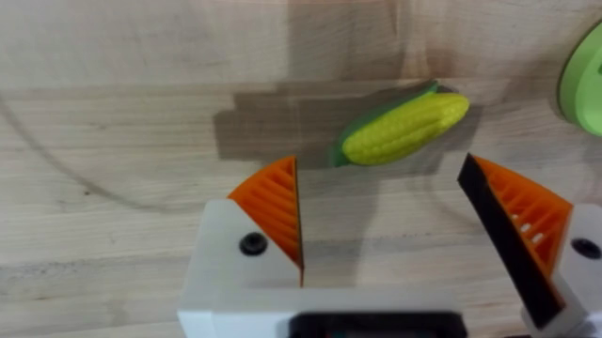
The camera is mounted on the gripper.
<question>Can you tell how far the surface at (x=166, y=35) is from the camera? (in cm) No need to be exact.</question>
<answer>Its depth is about 18 cm.</answer>
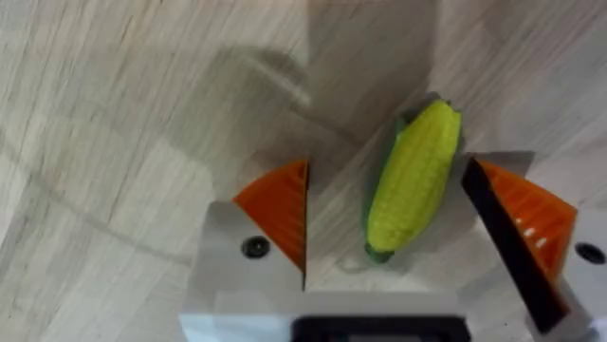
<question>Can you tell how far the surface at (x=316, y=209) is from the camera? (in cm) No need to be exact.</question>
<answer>Its depth is about 20 cm.</answer>
